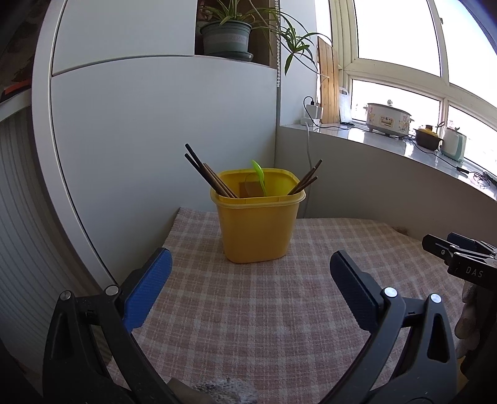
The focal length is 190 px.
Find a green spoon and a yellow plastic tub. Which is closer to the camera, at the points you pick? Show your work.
Green spoon: pixel (260, 177), depth ≈ 34.6 cm
Yellow plastic tub: pixel (258, 221), depth ≈ 27.9 cm
Comparison: 27.9 < 34.6
Closer: yellow plastic tub
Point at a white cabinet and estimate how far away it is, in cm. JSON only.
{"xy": [155, 140], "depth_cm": 35.0}
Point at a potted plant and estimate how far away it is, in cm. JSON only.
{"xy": [230, 34], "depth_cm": 37.2}
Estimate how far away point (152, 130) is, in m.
0.335
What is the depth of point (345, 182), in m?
0.525
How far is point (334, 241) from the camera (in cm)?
38.0
